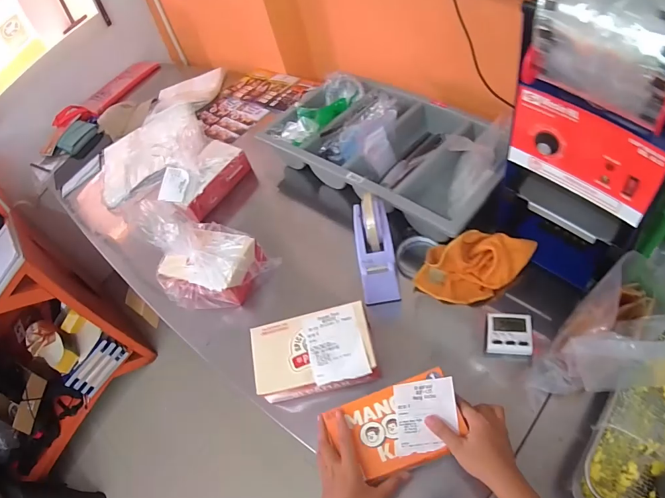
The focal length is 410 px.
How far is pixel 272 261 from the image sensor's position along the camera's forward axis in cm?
75.1

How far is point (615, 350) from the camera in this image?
1.266ft

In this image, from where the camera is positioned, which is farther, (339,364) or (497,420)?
(339,364)

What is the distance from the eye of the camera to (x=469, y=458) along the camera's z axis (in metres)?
0.412

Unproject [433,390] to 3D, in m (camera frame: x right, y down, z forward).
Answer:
(0.129, 0.182, 0.494)

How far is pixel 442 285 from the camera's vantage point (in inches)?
25.53

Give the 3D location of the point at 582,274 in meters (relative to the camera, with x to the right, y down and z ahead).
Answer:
(0.422, 0.031, 0.601)

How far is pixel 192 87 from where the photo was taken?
1.208 meters

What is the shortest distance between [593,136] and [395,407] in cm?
41.9

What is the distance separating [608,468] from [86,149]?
1.713m

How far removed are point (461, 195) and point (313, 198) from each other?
1.152ft

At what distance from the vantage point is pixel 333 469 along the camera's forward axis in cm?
44.8

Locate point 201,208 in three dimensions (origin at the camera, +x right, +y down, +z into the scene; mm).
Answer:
(-286, -94, 859)

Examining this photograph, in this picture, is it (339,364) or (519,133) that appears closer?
(519,133)

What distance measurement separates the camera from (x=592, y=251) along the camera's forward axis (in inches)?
24.95

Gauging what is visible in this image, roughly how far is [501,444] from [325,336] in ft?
0.937

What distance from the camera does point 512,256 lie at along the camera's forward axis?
0.610 metres

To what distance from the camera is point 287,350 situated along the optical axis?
1.898 feet

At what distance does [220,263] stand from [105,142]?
1001 mm

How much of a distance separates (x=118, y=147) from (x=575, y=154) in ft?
3.957
